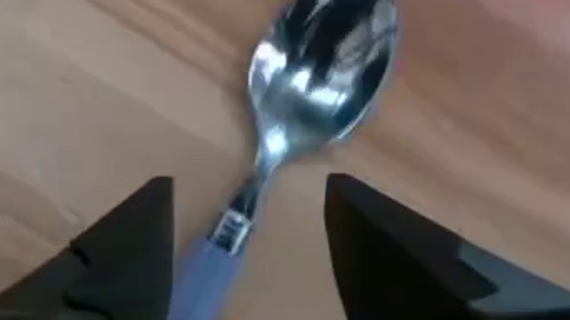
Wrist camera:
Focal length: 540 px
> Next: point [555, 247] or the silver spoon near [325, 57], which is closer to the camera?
silver spoon near [325, 57]
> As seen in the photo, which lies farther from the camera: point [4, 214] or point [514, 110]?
point [514, 110]
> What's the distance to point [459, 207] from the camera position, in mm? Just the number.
166
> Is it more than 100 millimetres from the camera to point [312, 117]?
yes
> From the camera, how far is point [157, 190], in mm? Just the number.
94
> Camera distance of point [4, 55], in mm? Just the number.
141
